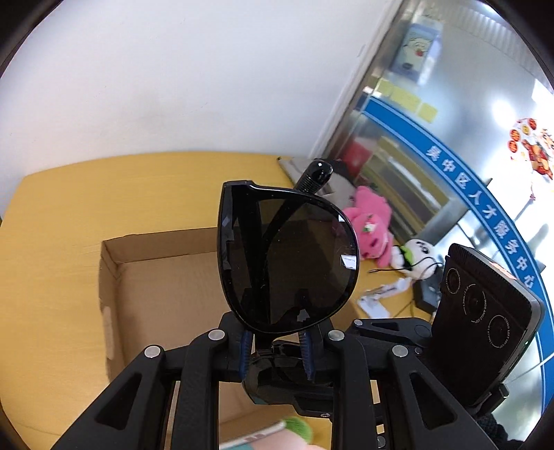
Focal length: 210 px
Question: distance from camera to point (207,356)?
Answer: About 6.5 cm

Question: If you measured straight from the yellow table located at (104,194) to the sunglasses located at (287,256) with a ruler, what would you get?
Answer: About 57.8 cm

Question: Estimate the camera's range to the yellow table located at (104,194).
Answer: About 42.1 cm

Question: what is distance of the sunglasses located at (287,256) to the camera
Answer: About 8.4 cm

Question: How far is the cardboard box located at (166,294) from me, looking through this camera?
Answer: About 33.4 cm

